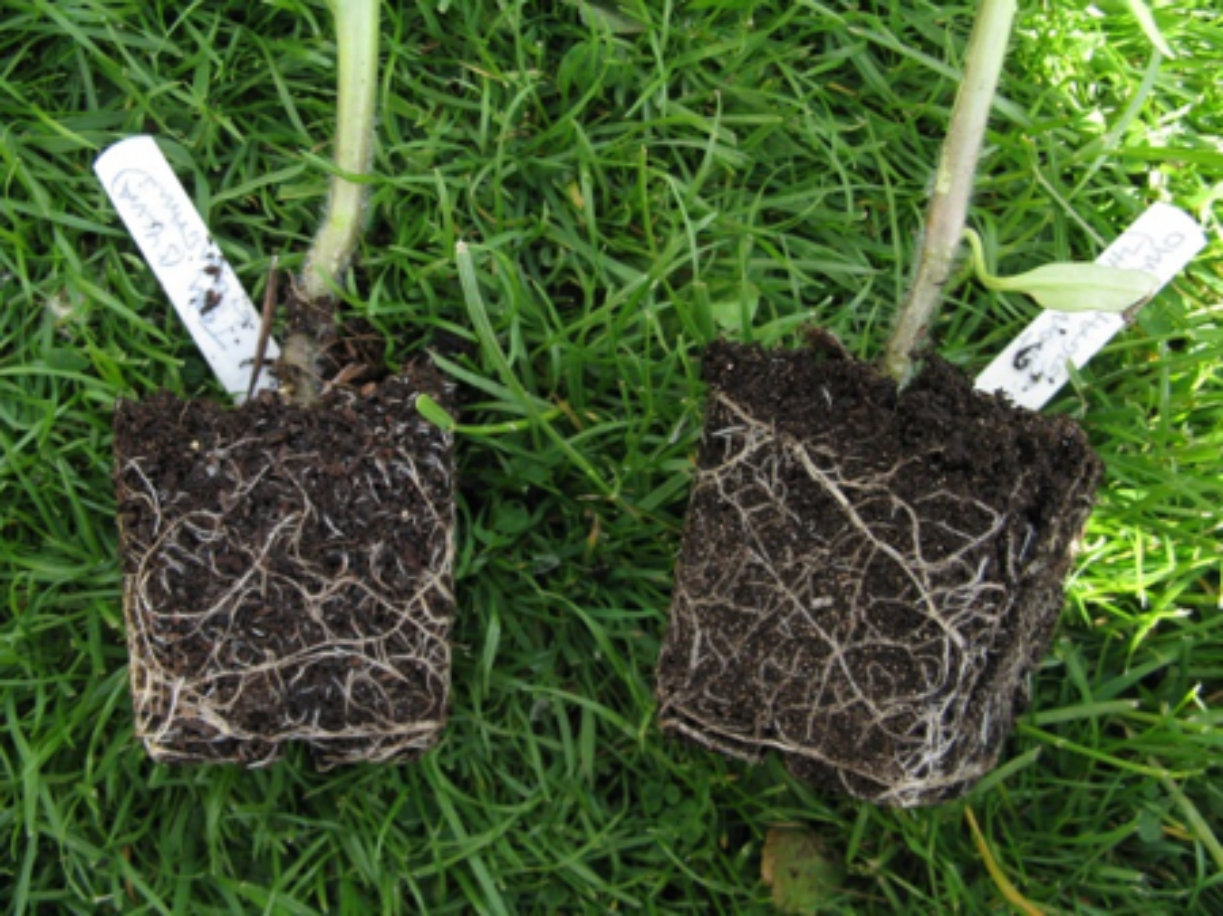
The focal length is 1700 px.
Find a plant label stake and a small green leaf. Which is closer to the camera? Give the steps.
Plant label stake: at (186, 262), depth ≈ 38.8 cm
Small green leaf: at (1069, 284), depth ≈ 33.8 cm
Depths: 33.8 < 38.8
Closer: small green leaf
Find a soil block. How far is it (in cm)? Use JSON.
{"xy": [865, 572], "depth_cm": 34.1}
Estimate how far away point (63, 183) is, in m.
0.394
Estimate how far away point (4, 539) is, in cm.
39.1
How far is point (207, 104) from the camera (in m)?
0.395
